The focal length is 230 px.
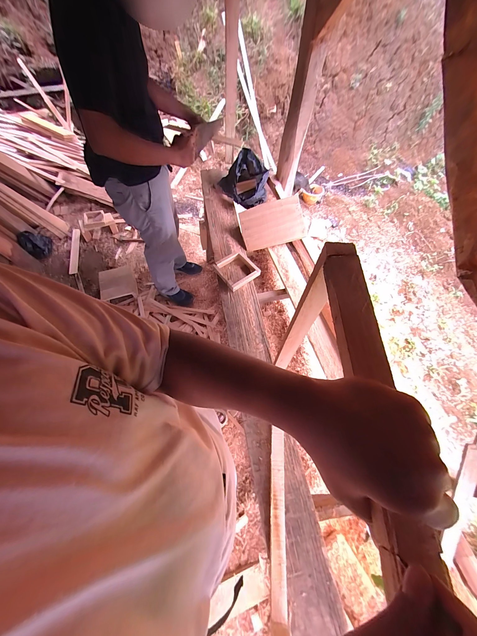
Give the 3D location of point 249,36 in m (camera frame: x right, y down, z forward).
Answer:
(0.075, -1.958, 1.590)

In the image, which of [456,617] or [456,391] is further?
[456,391]

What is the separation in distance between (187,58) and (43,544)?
276.0 cm

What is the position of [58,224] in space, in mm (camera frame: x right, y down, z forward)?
(-1454, -754, 1847)

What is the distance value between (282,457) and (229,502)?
15.39 inches

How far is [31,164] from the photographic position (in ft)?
6.146

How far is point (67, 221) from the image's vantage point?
1888 millimetres

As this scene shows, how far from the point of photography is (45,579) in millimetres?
139

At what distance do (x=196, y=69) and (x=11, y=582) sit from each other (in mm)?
2765

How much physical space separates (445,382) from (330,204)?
2003mm

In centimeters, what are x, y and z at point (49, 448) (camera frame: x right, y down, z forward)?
(-13.2, 9.1, 16.0)

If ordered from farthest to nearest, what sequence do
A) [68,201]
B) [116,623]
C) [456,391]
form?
[68,201] > [456,391] > [116,623]

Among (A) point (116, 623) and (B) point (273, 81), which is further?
(B) point (273, 81)

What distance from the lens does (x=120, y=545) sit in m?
0.182

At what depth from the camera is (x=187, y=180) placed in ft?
7.082

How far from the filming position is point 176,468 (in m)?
0.266

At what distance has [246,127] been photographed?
216.9cm

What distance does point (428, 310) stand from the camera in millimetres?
2085

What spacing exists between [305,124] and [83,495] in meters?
1.386

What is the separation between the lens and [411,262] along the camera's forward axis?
2308 millimetres

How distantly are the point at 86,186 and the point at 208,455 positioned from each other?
2368mm

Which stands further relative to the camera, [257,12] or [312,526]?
[257,12]

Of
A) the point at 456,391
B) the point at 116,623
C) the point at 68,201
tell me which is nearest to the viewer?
the point at 116,623
